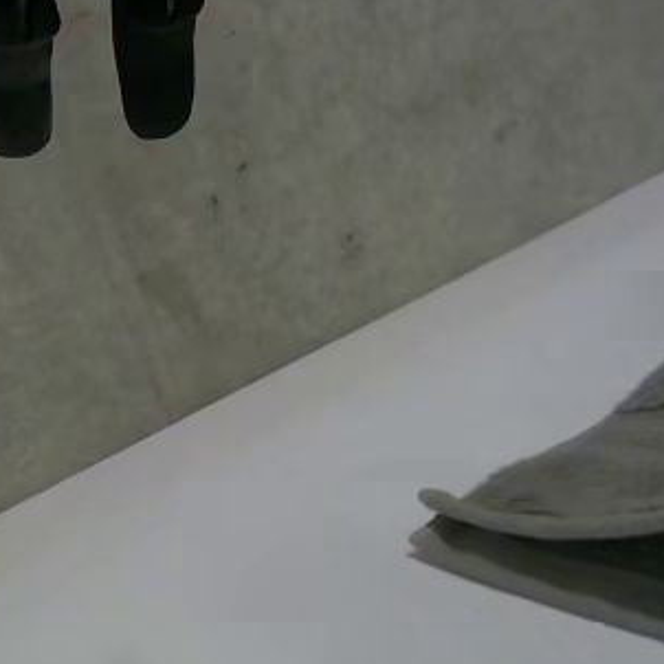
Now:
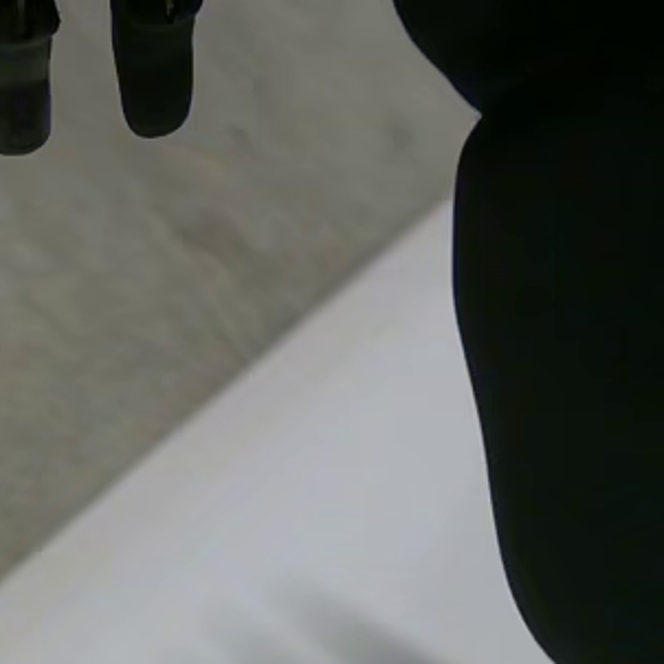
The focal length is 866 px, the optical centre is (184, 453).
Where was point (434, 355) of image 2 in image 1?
[371, 430]
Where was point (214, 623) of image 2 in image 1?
[135, 624]
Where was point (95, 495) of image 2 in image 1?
out of view
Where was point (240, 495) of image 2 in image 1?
[164, 522]
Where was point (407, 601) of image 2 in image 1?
[348, 617]
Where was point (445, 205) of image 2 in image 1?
[379, 319]
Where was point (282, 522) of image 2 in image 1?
[211, 547]
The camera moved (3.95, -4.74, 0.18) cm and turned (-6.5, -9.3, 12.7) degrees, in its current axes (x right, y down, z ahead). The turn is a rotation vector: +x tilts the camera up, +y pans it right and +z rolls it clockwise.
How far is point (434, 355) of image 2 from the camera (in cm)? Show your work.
Same point in image 1: (371, 430)
Lens distortion: small
Without the rotation = (371, 430) rotated by (6.5, 9.3, -12.7) degrees = (505, 268)
Parallax in y = 268 - 355 = -87 px
Pixels from centre = 268 - 453 = -185 px
Depth = (focal length * move down - pixels from centre * move ahead) / parallax = (866 * (-4.74) - (-185) * 0.18) / (-87) = (-4104.84 - (-33.3)) / (-87) = -4071.54 / (-87) = 46.8 cm
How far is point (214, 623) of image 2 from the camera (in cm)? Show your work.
Same point in image 1: (135, 624)
Lens distortion: small
Without the rotation = (135, 624) rotated by (6.5, 9.3, -12.7) degrees = (302, 516)
Parallax in y = 516 - 623 = -107 px
Pixels from centre = 516 - 453 = 63 px
Depth = (focal length * move down - pixels from centre * move ahead) / parallax = (866 * (-4.74) - 63 * 0.18) / (-107) = (-4104.84 - 11.34) / (-107) = -4116.18 / (-107) = 38.5 cm
